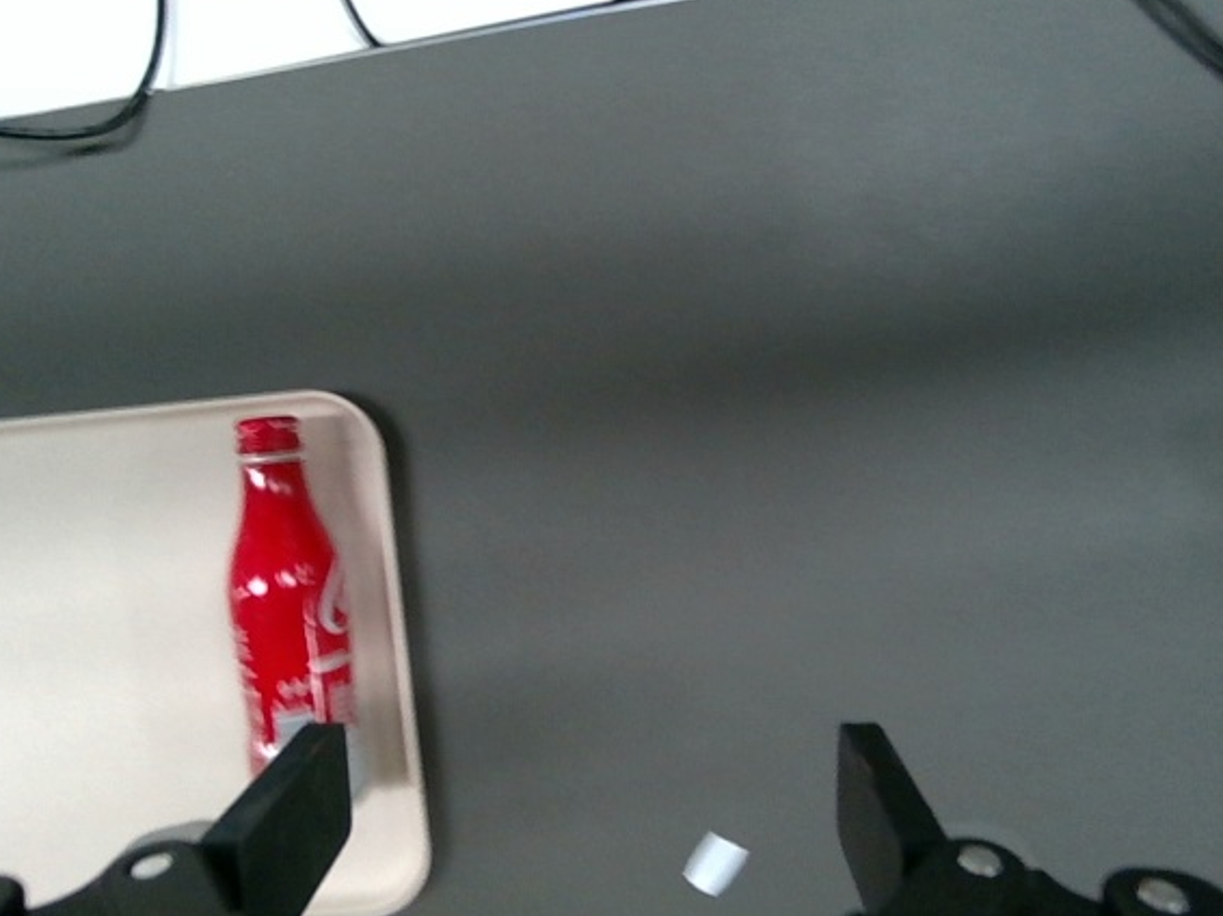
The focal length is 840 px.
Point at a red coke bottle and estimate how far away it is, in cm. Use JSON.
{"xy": [288, 599], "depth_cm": 38.9}
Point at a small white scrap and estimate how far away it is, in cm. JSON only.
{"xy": [716, 865], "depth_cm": 42.5}
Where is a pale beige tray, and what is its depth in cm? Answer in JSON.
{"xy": [85, 690], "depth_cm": 42.3}
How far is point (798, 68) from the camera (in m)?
0.411
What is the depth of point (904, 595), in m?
0.419
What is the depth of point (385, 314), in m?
0.416
